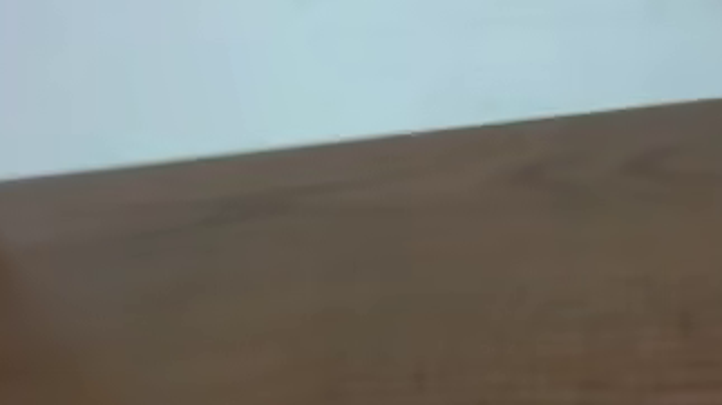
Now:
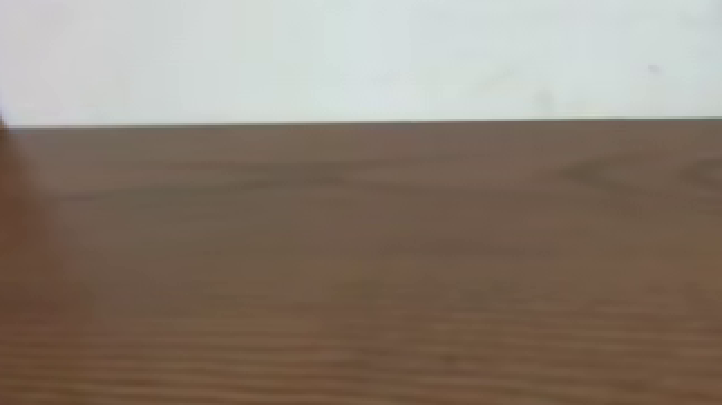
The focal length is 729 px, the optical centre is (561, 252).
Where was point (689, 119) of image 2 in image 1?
[633, 111]
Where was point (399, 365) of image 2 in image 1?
[370, 387]
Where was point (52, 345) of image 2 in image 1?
[30, 404]
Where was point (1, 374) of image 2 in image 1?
out of view
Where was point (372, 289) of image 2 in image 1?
[338, 315]
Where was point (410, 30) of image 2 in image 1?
[350, 52]
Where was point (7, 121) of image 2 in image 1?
out of view
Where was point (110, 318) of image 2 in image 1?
[85, 371]
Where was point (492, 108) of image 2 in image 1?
[441, 120]
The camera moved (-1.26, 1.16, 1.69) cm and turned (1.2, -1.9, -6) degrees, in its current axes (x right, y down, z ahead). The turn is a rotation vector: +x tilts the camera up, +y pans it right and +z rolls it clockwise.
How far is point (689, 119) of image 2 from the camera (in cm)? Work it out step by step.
In image 1: (633, 111)
Lens distortion: small
With the camera's turn undone = (633, 111) rotated by (-1.2, 1.9, 6) degrees = (671, 136)
Shift in x = 671 - 689 = -18 px
Pixels from centre = 671 - 561 = 110 px
Depth = (focal length · move right - pixels from centre · move ahead) / shift = (729 · (-1.26) - 110 · 1.69) / (-18) = (-918.54 - 185.9) / (-18) = -1104.44 / (-18) = 61.4 cm
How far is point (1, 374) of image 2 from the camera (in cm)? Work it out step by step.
In image 1: out of view, so can't triangulate
Depth ≈ 35.6 cm
